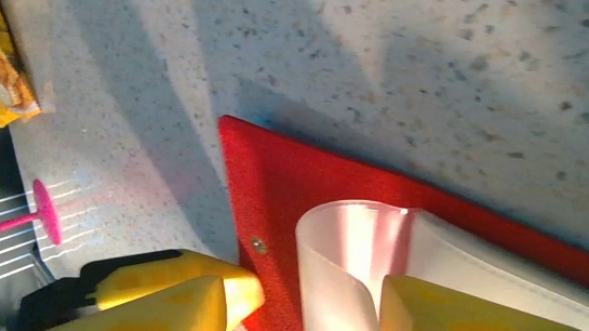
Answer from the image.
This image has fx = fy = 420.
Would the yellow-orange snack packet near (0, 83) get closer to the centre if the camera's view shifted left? yes
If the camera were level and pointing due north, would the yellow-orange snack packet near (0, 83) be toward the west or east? west
